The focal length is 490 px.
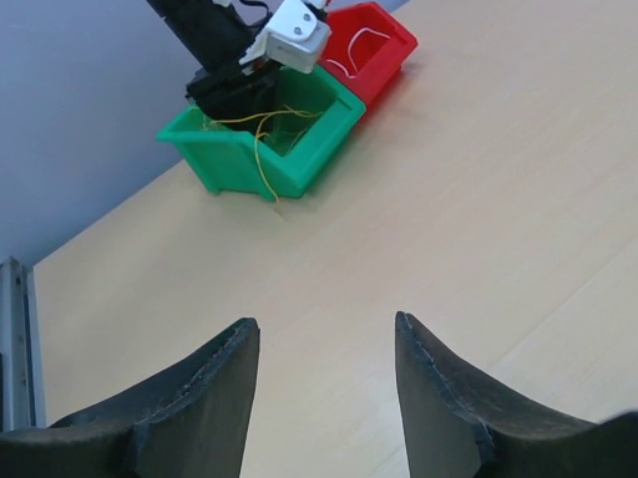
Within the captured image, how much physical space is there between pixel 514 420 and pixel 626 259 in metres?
0.261

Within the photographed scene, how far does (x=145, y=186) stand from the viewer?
654 millimetres

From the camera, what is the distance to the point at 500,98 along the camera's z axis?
443mm

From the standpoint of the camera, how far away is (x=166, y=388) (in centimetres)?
9.0

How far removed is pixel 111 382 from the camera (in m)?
0.408

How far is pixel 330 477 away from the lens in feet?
0.879

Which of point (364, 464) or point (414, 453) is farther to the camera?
point (364, 464)

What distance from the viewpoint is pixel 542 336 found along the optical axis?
27.0 cm

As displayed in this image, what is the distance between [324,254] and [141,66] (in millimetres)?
397

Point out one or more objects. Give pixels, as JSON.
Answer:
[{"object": "yellow cables", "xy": [258, 137]}]

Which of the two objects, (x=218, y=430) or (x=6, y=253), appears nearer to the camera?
(x=218, y=430)

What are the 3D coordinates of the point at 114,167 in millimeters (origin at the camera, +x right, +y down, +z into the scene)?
(-270, -94, 667)

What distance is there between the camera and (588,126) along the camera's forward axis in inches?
14.52

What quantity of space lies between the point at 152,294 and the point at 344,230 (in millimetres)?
198

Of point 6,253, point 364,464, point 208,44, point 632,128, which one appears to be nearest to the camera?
point 364,464

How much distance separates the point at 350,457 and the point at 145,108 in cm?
54.1

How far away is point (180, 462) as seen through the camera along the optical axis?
0.077m

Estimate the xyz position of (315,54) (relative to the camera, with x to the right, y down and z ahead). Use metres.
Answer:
(-0.002, -0.146, 0.398)
